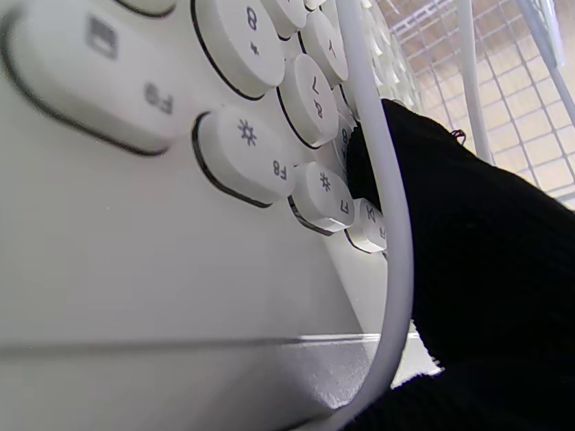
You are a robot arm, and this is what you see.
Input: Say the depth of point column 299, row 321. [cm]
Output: 7.7 cm.
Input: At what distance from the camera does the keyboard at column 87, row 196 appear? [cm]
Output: 4.8 cm.
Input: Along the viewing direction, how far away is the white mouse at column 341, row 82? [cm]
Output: Can't see any white mouse.
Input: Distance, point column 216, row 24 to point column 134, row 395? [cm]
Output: 6.4 cm.
